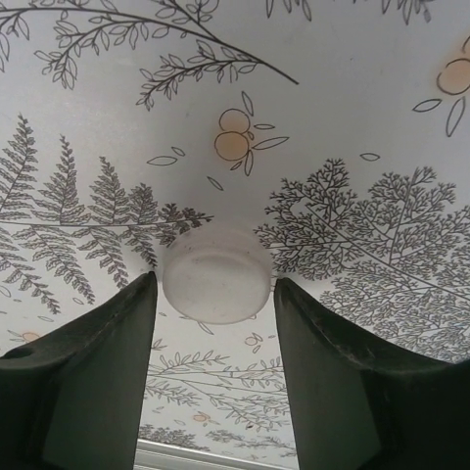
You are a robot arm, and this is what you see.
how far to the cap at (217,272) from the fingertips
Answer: 0.6 in
